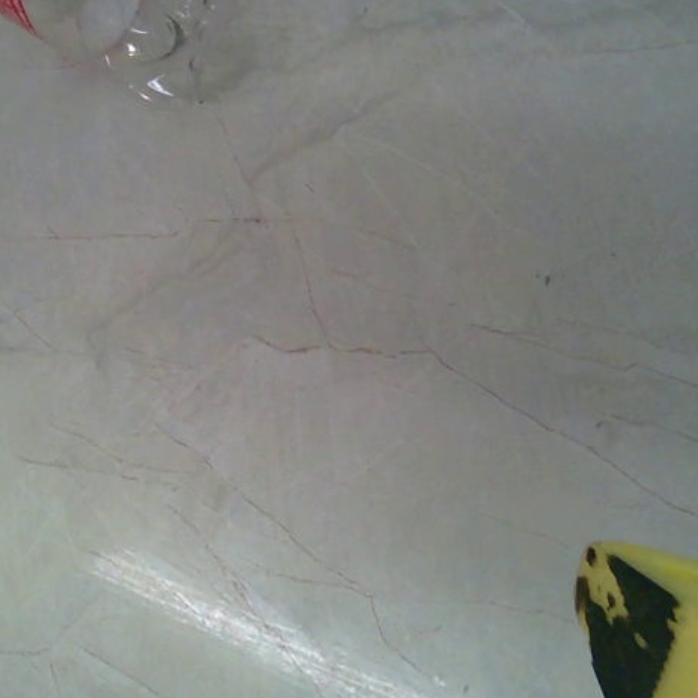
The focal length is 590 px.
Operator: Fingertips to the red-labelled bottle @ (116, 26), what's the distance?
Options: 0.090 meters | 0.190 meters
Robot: 0.190 meters
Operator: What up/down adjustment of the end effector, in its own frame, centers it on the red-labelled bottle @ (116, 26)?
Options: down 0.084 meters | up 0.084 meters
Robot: up 0.084 meters
